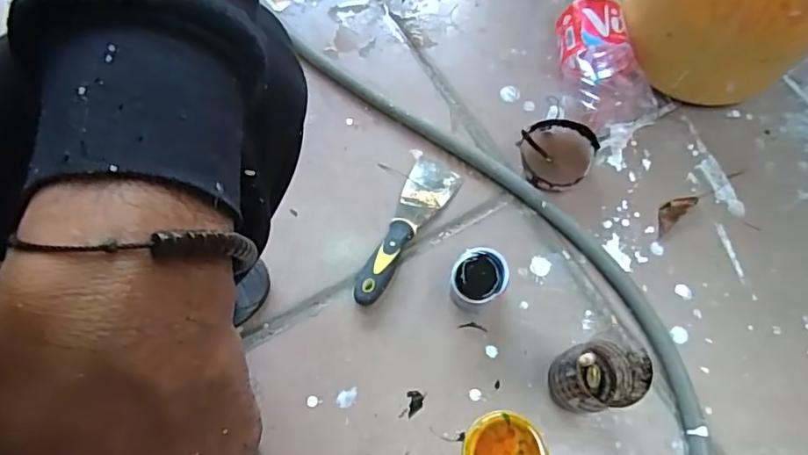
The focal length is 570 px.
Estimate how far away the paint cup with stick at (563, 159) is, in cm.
67.8
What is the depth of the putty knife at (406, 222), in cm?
65.0
